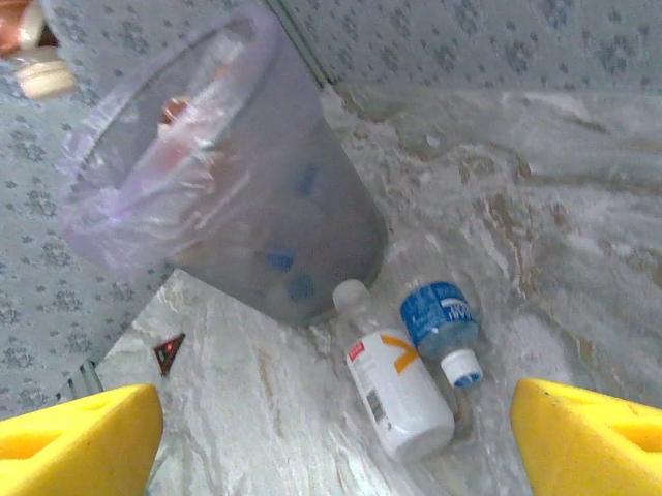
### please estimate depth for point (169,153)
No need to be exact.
27 cm

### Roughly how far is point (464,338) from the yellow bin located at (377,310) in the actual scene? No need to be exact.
I can't tell, because I don't see any yellow bin.

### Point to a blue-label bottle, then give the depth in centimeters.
(440,321), 36 cm

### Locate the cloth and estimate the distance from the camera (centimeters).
I'd need a view that shows the cloth, and this one doesn't.

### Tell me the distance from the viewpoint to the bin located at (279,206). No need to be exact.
38 cm

